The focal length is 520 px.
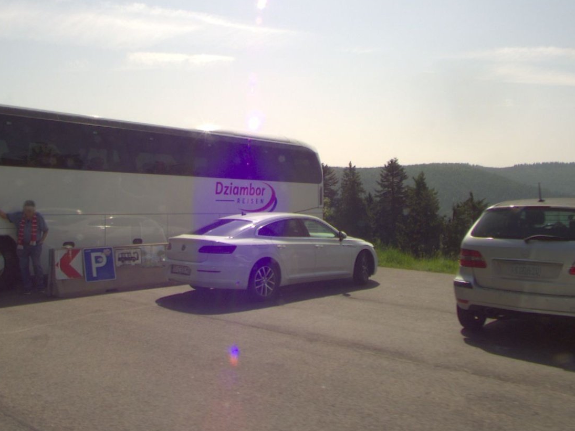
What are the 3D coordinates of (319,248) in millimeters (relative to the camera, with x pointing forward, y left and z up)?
(9551, -559, -578)

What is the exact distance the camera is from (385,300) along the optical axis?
8846mm

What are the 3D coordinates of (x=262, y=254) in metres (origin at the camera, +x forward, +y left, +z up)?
(8.45, 0.41, -0.61)

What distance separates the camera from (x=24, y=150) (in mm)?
11384

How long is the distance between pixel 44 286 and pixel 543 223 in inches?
323

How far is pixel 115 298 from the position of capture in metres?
8.59

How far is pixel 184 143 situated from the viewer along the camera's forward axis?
480 inches

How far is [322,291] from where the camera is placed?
982 cm

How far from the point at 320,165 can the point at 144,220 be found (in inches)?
255

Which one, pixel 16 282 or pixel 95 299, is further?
pixel 16 282

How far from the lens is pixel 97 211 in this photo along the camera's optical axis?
1038 centimetres

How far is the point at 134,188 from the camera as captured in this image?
11065 millimetres

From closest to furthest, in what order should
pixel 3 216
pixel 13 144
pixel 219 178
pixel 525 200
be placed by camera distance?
pixel 525 200 → pixel 3 216 → pixel 13 144 → pixel 219 178

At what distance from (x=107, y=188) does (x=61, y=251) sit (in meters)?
2.17

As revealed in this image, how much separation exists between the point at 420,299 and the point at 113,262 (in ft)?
18.1

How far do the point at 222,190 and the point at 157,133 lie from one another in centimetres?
228

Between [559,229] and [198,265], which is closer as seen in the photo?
[559,229]

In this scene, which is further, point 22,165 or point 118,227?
point 118,227

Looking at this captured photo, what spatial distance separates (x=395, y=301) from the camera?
882 centimetres

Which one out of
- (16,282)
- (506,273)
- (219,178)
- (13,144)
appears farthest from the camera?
(219,178)

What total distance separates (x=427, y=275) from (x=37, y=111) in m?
9.17

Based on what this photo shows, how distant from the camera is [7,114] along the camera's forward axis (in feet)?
29.4

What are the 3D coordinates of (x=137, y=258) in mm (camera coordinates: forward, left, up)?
(9817, 2931, -793)
